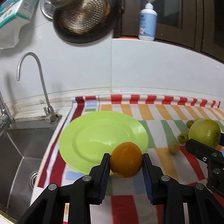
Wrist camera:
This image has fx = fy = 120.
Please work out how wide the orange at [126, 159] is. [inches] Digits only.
1.2
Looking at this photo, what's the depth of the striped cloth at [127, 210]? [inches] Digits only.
6.5
